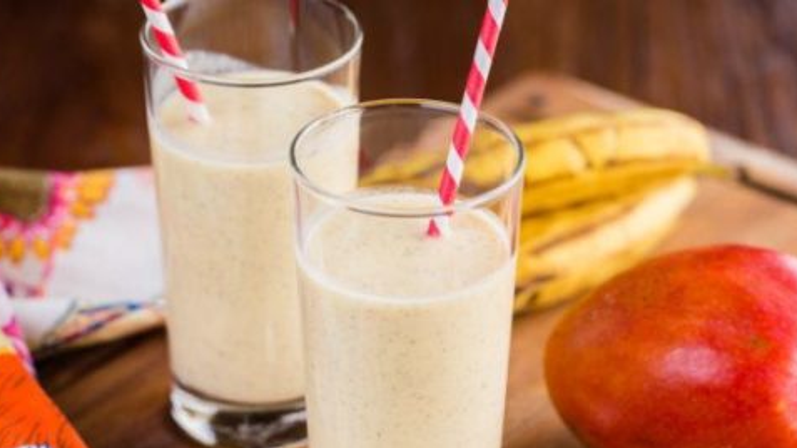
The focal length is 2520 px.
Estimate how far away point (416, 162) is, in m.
0.789
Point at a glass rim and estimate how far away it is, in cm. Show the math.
Pixel: (403, 211)
Edge pixels: (288, 156), (523, 164)
Apparent size = sqrt((523 - 288)**2 + (164 - 156)**2) = 235 px
Actual size ~ 6.7 cm
Distance = focal length * actual size / apparent size = 2520 * 6.7 / 235 = 71.8 cm
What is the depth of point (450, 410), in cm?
74.6
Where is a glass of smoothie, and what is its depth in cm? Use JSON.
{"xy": [405, 341], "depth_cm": 72.7}
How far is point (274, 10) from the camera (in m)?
0.831
